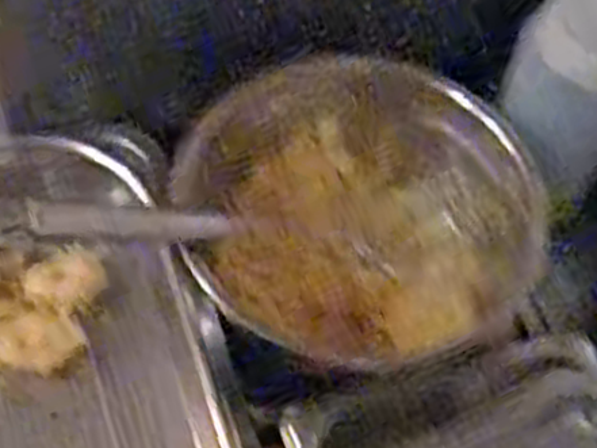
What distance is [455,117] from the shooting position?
66.5 cm

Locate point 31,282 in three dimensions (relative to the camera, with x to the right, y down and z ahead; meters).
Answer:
(-0.160, 0.035, 0.624)

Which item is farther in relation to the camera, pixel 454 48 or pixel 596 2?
pixel 454 48

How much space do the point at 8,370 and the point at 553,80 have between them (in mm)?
347

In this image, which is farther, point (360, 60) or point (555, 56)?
point (360, 60)

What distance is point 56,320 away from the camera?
2.025 feet

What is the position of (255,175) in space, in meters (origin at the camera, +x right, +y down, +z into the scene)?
(-0.026, -0.029, 0.645)

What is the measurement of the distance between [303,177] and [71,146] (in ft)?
0.476

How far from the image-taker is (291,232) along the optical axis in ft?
2.039

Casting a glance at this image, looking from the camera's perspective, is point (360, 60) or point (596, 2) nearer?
point (596, 2)

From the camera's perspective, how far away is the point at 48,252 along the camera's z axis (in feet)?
2.076

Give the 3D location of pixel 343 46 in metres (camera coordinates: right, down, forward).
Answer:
(0.026, -0.106, 0.651)

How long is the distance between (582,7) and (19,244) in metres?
0.344

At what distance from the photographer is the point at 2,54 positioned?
2.098ft

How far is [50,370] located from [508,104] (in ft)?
0.992

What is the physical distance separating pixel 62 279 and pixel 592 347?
11.77 inches

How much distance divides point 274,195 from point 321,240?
48mm

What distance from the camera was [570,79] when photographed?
1.939 ft

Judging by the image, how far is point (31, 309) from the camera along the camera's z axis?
61.9 centimetres

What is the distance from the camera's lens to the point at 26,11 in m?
0.622

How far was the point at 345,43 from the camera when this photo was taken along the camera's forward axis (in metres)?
0.653
